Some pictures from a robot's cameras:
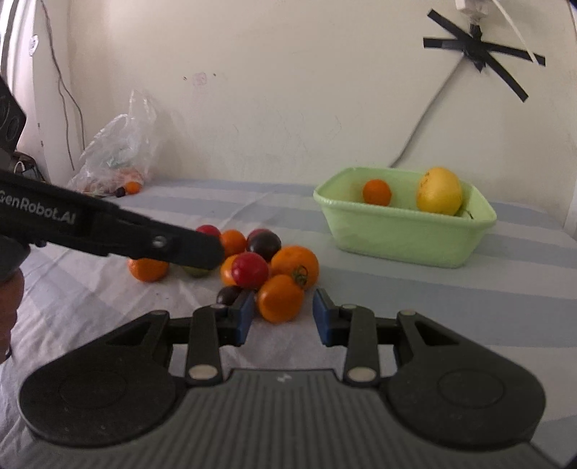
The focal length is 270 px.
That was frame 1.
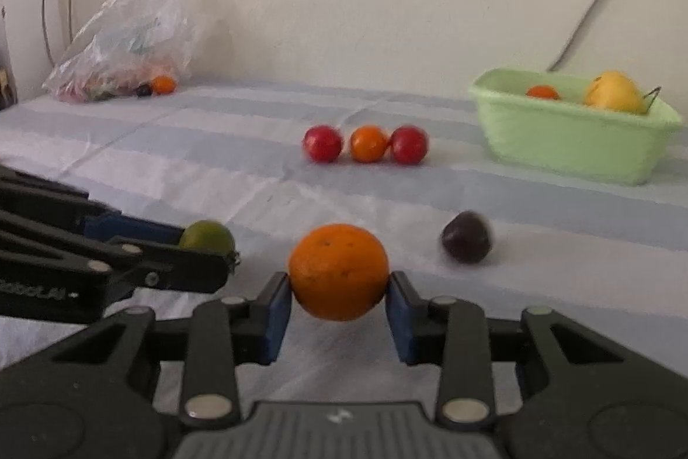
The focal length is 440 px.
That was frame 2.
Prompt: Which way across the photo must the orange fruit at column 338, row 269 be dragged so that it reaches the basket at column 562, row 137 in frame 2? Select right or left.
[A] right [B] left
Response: A

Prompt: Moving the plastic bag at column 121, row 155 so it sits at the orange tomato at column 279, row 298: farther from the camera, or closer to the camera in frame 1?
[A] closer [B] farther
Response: A

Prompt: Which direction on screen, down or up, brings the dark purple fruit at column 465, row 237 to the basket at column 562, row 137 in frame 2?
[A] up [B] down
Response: A

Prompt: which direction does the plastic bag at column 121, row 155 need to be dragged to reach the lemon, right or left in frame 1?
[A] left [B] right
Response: B

